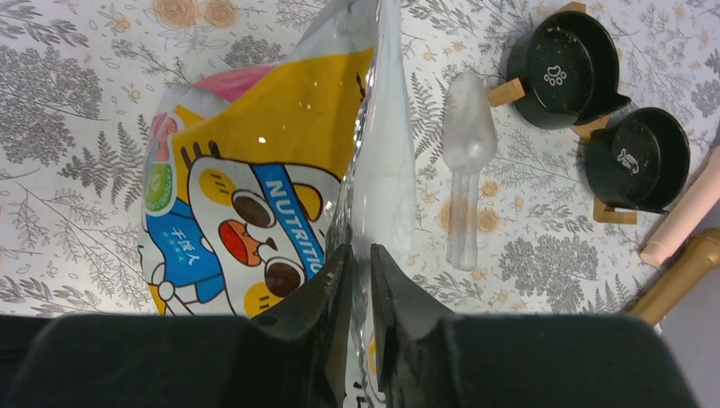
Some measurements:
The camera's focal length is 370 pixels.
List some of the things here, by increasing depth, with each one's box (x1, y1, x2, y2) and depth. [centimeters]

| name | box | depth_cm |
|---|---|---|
| brown wooden handle | [488, 78, 526, 107] | 40.1 |
| clear plastic spoon | [443, 71, 498, 270] | 41.6 |
| pink cylindrical stick | [640, 147, 720, 266] | 50.3 |

